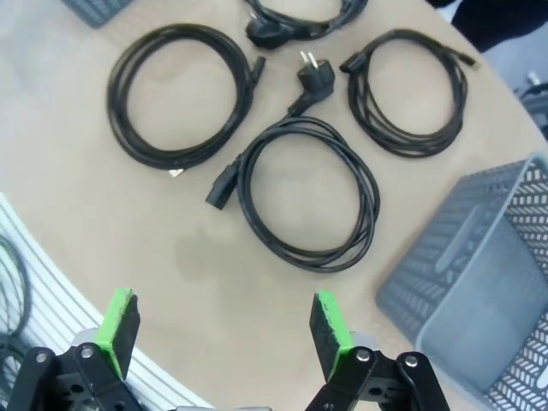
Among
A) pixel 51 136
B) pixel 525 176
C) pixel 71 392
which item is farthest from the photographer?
pixel 51 136

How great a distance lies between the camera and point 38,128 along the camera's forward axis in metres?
0.318

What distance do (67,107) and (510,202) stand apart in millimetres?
569

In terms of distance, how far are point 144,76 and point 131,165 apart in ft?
0.354

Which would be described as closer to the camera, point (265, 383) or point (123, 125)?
point (123, 125)

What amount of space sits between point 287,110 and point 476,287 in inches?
12.74

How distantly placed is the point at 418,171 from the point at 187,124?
0.268m

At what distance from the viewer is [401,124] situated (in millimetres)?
334

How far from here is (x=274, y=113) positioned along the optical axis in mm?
329

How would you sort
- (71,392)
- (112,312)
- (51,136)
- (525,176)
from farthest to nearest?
(51,136) > (525,176) > (112,312) > (71,392)

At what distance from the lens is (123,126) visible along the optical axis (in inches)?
12.18

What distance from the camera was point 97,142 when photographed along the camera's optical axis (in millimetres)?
322

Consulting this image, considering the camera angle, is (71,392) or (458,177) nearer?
(71,392)

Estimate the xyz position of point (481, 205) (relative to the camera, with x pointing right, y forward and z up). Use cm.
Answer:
(19.8, 25.3, 0.6)

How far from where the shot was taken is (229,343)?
33.1cm

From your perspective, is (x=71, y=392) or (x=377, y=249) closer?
(x=71, y=392)

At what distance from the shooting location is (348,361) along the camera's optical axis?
3.46 inches

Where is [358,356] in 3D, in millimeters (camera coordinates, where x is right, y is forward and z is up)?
(27, 90, -46)

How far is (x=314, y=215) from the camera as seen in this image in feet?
1.089

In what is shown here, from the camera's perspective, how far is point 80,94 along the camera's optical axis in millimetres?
320

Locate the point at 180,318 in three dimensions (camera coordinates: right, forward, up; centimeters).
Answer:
(-10.6, 32.9, -11.9)

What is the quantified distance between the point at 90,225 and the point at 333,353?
0.327m

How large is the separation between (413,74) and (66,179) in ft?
1.460
